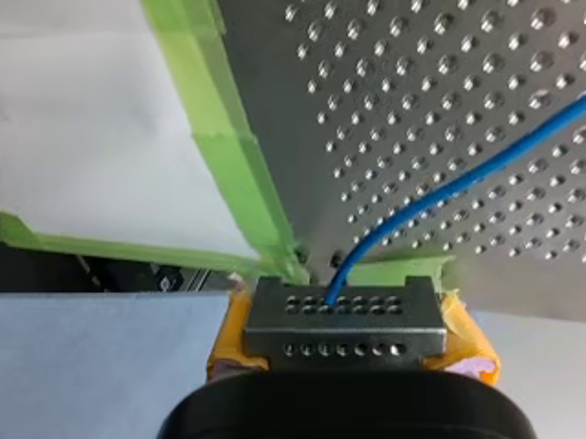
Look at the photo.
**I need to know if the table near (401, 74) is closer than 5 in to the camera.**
Nope.

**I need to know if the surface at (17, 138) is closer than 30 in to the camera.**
Yep.

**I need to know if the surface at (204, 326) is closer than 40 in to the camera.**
Yep.

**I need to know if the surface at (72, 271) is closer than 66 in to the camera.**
Yep.

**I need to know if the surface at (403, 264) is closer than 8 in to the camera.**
Nope.

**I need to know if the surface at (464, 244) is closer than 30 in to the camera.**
Yep.

